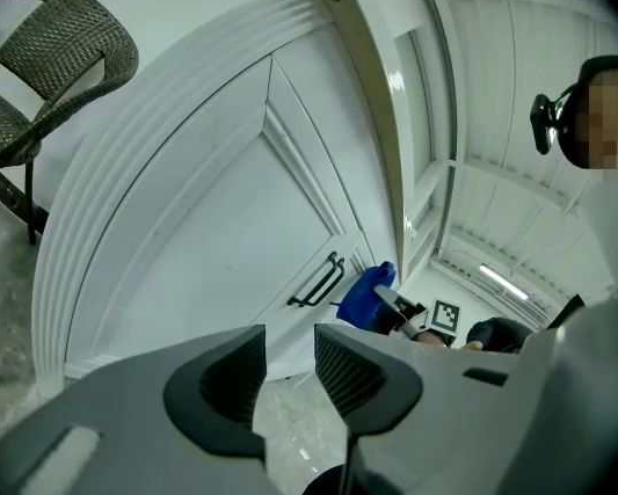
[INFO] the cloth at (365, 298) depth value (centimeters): 37.7
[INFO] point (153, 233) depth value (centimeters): 11.9
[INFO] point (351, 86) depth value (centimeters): 15.9
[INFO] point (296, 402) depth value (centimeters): 66.7
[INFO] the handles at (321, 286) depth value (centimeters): 29.8
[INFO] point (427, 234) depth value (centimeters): 271.0
